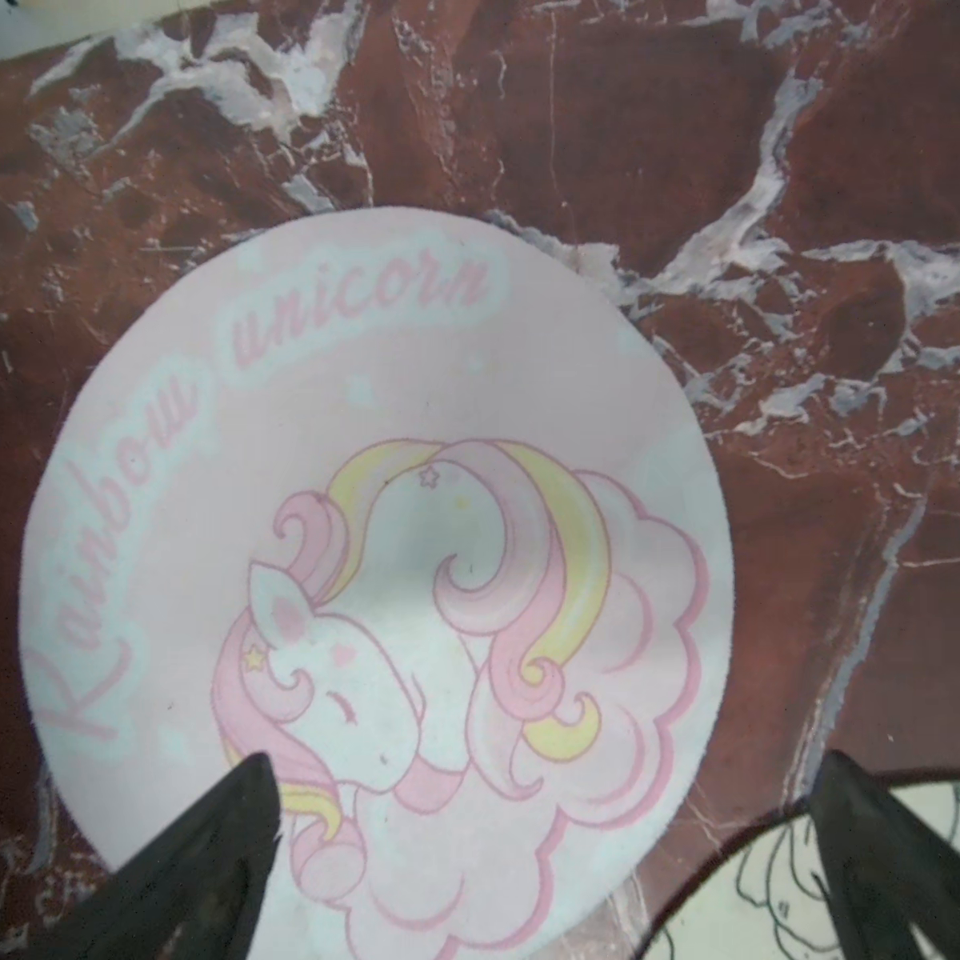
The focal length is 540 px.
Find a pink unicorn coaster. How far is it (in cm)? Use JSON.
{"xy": [375, 554], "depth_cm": 13.7}
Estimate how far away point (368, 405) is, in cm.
13.9
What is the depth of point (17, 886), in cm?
13.7
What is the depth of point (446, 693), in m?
0.14
